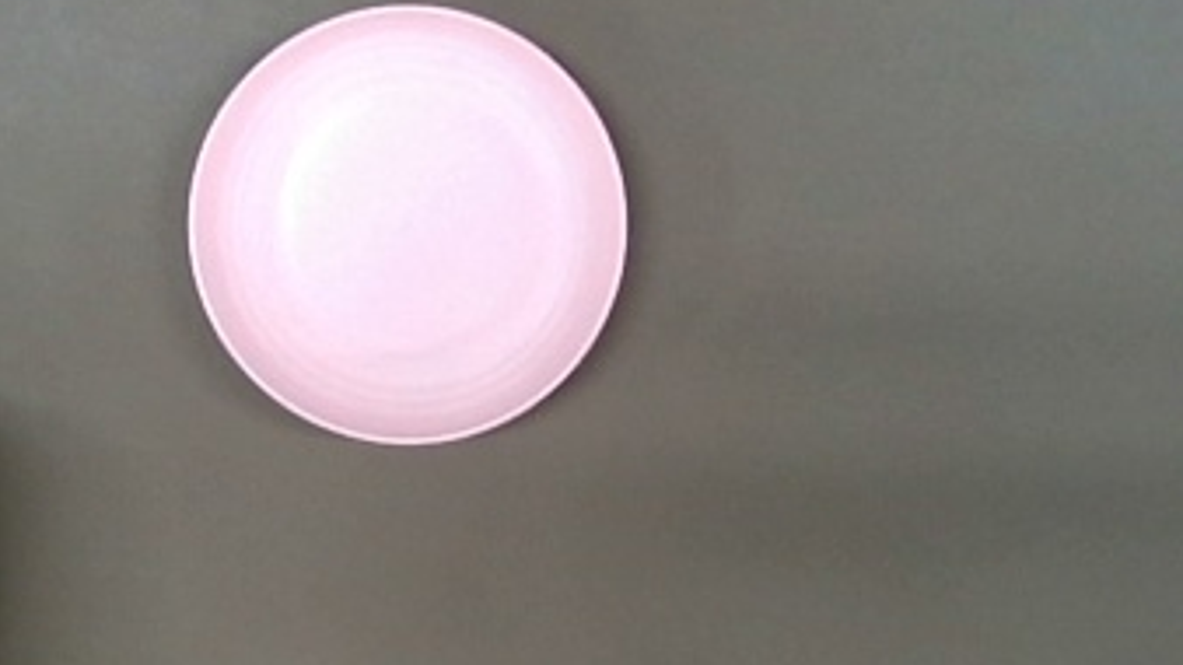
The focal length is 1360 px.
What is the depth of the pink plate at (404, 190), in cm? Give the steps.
Physical size: about 19.9 cm
Opposite edges: (407, 5), (407, 442)
Size in pixels = 442 - 5 = 437 px
Depth = focal length * physical size / size in pixels = 1360 * 19.9 / 437 = 61.9 cm
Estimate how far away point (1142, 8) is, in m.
0.60
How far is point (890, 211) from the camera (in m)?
0.62
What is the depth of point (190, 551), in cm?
65.5
